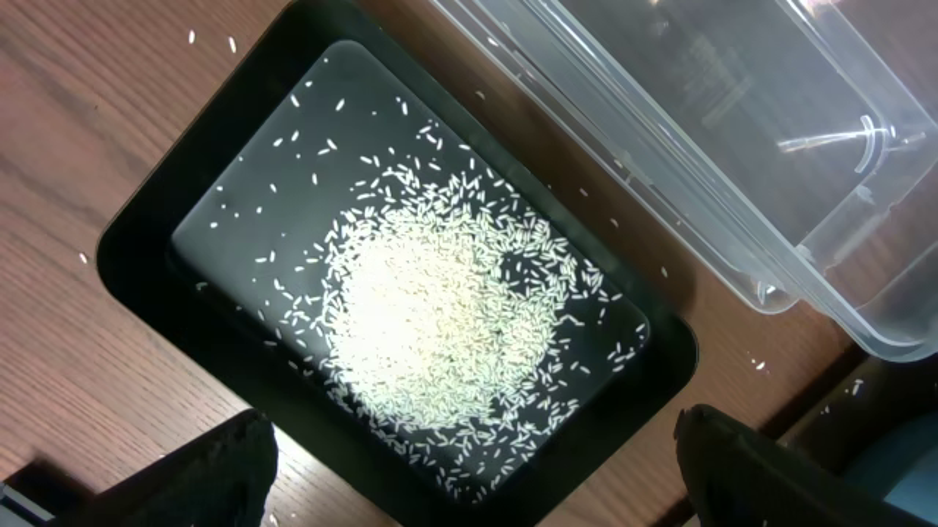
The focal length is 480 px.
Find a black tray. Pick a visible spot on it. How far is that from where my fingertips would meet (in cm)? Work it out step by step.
Where the fingertips would meet: pixel (467, 432), depth: about 9.5 cm
Black tray: pixel (151, 270), depth: about 26.2 cm
Ahead = object depth - fingertip depth = 26.2 - 9.5 = 16.7 cm
Right of the fingertips: about -17.7 cm
Down from the fingertips: about -3.0 cm
Distance = sqrt(ahead^2 + right^2 + down^2) = sqrt(16.7^2 + (-17.7)^2 + (-3.0)^2) = 24.5 cm
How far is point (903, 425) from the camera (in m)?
0.296
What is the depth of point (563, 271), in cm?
27.7
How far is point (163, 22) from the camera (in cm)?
25.2
